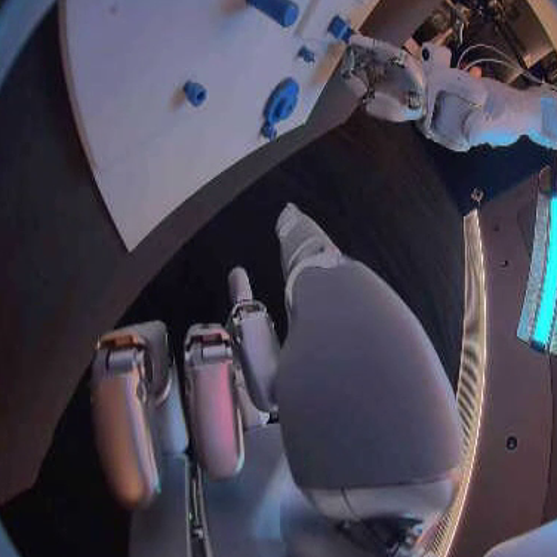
(1) Can you tell how far the spot at pixel <462, 365> is from the camera, in centimeters?
Solution: Approximately 104 cm.
(2) the spot at pixel <262, 95> further from lens than the spot at pixel <219, 190>
Solution: No
(3) I'm checking: the spot at pixel <464, 271> further than 70 cm from the camera?
Solution: Yes
(4) How far off is the spot at pixel <442, 283> from whoever took this picture, in centimeters?
Solution: Roughly 121 cm from the viewpoint.
(5) depth from camera for the spot at pixel <259, 92>
Answer in centimeters.
Solution: The camera is 21 cm from the spot at pixel <259, 92>.
